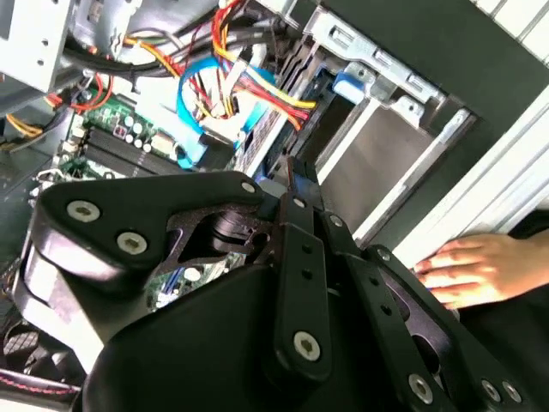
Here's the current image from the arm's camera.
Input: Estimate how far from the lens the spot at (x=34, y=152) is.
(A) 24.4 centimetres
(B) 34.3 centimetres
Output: (B)
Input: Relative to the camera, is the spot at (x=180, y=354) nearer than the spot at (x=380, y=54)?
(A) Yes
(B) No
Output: (A)
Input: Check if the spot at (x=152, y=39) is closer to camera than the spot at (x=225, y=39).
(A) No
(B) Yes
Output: (A)
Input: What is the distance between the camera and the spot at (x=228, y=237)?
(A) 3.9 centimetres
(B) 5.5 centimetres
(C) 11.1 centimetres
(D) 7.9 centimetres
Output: (C)
